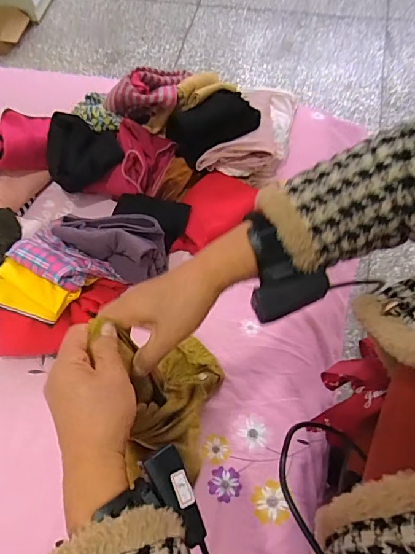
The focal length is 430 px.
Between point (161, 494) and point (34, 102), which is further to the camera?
point (34, 102)

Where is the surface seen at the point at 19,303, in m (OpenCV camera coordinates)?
(-0.375, 0.052, 0.857)

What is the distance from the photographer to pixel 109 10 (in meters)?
2.177

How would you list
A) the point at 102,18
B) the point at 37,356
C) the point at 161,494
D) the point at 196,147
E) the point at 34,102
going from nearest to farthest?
1. the point at 161,494
2. the point at 37,356
3. the point at 196,147
4. the point at 34,102
5. the point at 102,18

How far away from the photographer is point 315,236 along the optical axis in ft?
1.193

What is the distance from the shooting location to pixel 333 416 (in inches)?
17.33

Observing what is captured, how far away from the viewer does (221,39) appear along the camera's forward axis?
2049 millimetres

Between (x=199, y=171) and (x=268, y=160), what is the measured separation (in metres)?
0.161

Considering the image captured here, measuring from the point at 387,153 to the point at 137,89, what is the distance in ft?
2.340

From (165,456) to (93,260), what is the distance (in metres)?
0.596

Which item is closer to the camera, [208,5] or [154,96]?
[154,96]

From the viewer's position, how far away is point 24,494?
0.786m

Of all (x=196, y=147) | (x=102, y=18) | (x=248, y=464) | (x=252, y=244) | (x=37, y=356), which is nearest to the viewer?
(x=252, y=244)

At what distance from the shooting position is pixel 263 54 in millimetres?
1974

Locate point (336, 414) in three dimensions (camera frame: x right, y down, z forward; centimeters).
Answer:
(13.2, 14.1, 43.9)

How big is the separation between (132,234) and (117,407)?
0.576 m

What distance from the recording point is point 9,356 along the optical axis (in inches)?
33.72

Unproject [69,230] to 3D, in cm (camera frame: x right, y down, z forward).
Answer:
(-27.8, -9.5, 86.7)

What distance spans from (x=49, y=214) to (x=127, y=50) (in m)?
1.374

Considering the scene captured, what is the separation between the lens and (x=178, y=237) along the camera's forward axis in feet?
3.131

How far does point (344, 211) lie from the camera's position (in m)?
0.358

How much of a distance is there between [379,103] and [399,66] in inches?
10.43
